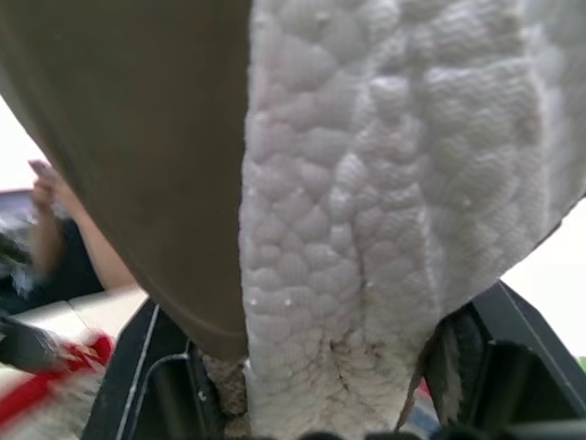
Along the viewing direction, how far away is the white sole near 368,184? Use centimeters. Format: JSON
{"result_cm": 6.4}
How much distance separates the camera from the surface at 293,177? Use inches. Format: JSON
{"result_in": 2.5}
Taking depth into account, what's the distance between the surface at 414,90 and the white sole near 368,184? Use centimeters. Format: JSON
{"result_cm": 1.5}
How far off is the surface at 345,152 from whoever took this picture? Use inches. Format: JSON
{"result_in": 2.6}
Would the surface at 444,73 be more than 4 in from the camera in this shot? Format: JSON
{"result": false}
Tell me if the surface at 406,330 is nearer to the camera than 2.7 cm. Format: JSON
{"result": false}
